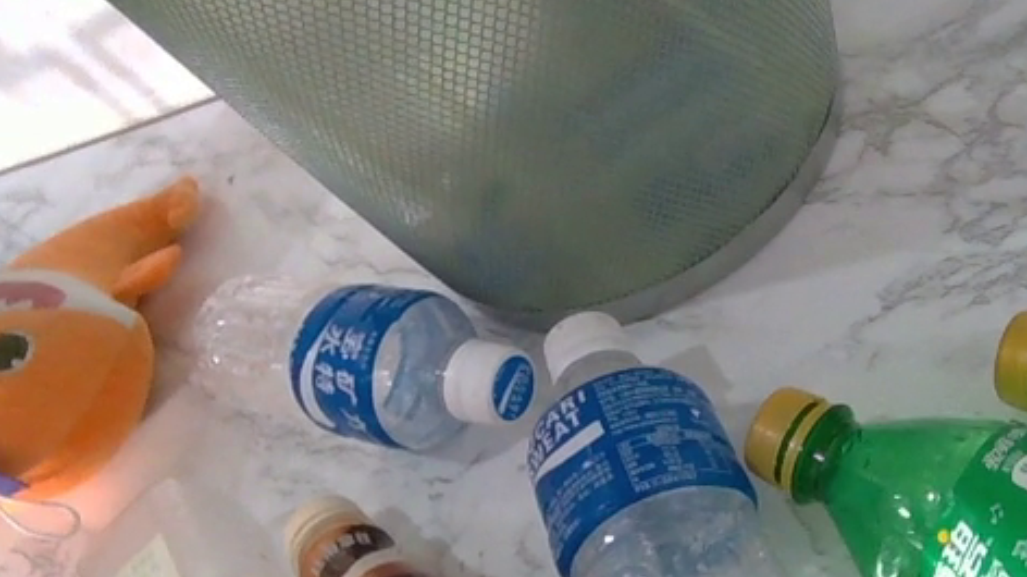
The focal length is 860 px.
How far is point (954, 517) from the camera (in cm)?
20.1
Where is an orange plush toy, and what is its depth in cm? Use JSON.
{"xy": [38, 366], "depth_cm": 38.6}
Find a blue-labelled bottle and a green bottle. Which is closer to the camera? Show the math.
Blue-labelled bottle: pixel (381, 362), depth ≈ 31.2 cm
Green bottle: pixel (975, 523), depth ≈ 19.7 cm
Compare the depths: 19.7 < 31.2
Answer: green bottle
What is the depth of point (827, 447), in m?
0.243
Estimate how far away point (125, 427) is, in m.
0.424
